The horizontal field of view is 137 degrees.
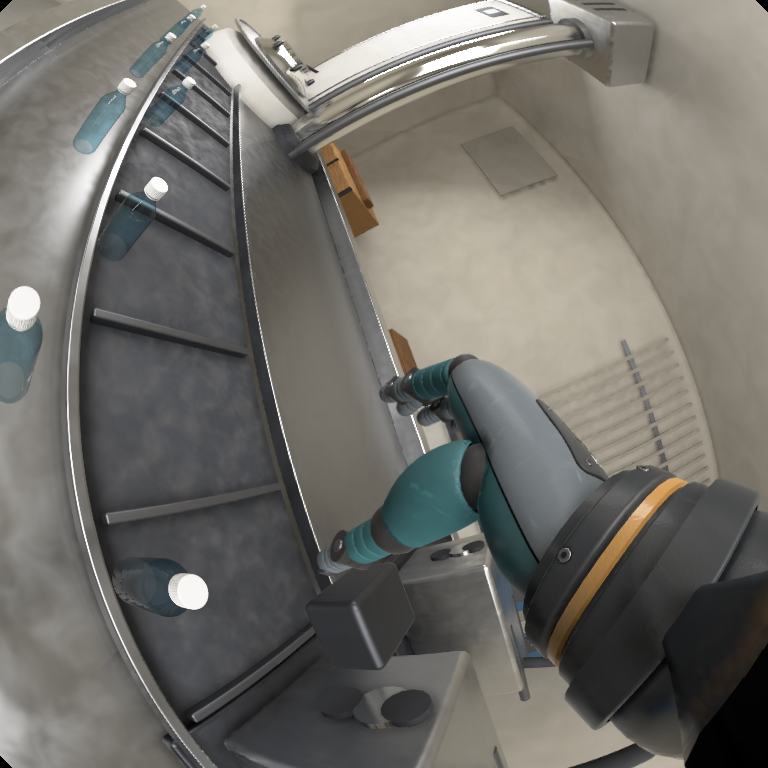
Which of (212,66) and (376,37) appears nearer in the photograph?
(212,66)

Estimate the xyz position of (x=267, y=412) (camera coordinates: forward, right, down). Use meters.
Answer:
(0.583, -0.221, 0.054)

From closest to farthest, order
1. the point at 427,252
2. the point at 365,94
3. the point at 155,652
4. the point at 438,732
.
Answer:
the point at 438,732, the point at 155,652, the point at 365,94, the point at 427,252

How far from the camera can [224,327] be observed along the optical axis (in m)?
0.571

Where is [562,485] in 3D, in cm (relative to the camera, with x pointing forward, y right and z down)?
(7.0, 4.5, 2.6)

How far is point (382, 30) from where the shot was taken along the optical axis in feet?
6.340

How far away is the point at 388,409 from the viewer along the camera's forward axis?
50.38 inches

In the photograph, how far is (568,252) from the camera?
2623mm

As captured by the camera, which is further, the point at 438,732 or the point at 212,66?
the point at 212,66

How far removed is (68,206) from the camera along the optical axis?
27.7cm

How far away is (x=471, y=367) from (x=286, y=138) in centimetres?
179.9

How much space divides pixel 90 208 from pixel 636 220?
3.494 m

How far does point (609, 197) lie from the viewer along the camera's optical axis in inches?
89.15

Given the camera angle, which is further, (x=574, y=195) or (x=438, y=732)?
(x=574, y=195)

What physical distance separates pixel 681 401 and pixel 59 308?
367.7 cm

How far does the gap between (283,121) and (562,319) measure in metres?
2.689

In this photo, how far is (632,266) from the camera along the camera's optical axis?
2353mm

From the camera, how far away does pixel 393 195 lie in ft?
11.216

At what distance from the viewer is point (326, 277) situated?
1.217 metres

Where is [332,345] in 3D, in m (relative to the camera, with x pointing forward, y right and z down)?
(1.035, -0.168, -0.125)

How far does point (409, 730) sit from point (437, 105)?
5077mm

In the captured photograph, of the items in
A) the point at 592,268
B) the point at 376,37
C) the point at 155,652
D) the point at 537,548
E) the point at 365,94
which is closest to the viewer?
the point at 537,548

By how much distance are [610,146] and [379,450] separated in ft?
10.185
